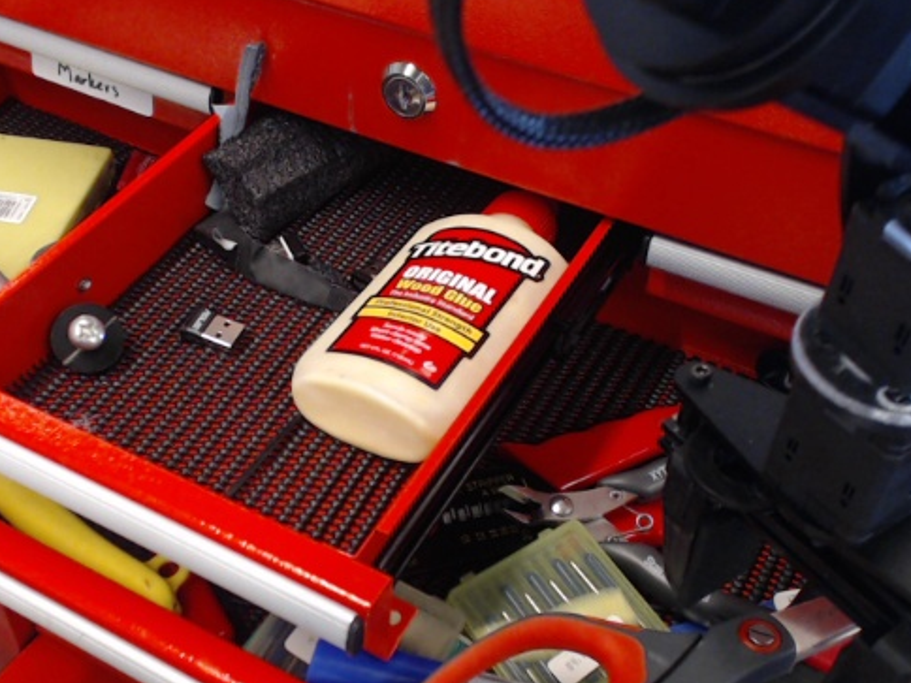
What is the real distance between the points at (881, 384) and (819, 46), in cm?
11.5
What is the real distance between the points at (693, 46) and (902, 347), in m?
0.108
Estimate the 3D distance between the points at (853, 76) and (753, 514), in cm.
16.0
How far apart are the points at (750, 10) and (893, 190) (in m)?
0.105
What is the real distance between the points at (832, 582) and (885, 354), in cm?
7.6
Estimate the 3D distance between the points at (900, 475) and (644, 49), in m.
0.138
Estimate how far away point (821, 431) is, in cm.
25.0
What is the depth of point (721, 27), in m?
0.134
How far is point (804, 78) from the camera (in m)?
0.136
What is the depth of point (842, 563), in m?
0.277
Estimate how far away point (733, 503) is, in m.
0.300
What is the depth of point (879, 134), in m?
0.163
